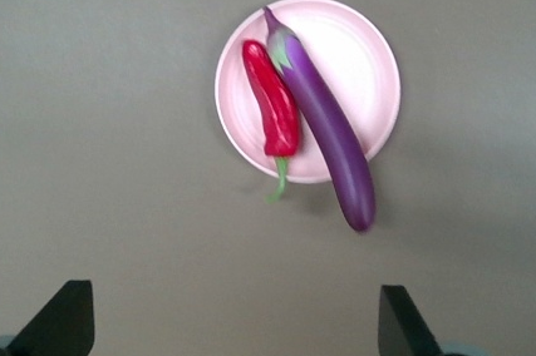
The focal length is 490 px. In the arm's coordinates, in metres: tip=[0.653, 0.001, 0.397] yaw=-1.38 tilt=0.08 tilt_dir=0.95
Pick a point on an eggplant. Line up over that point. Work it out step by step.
Eggplant: pixel (334, 136)
Going straight down, the gripper lands at: (278, 175)
Offset right in the image: about 0.059 m
Offset up in the image: about 0.044 m
Image right, in the arm's axes = (cos(yaw), sin(yaw)) = (cos(-1.38), sin(-1.38)) = (0.190, -0.982)
Image up, in the arm's axes = (-sin(yaw), cos(yaw)) = (0.982, 0.190)
Move = offset right * image right + offset up * image up = 0.059 * (0.190, -0.982) + 0.044 * (0.982, 0.190) = (0.054, -0.050) m
New position = tip + move = (0.653, 0.001) + (0.054, -0.050) = (0.707, -0.049) m
Length of the move = sqrt(0.054^2 + (-0.050)^2) = 0.074 m
Lined up before the move (within 0.02 m)? 0.074 >= 0.02, so no
